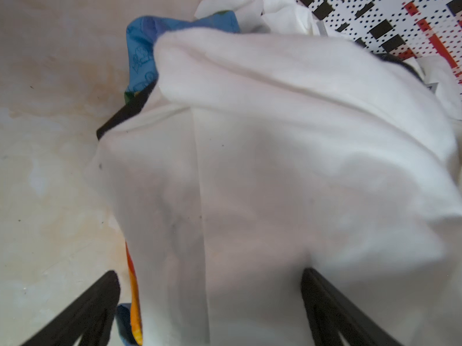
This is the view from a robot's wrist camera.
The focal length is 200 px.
Give me the in-plane correction for aiming the gripper at the cloth at (141,45). (Unit: meters) A rough figure will do.

Left 0.06 metres, then up 0.10 metres.

What advance is still needed to bring the fingertips level with the cloth at (141,45), in meters? A rough figure will do.

0.13 metres.

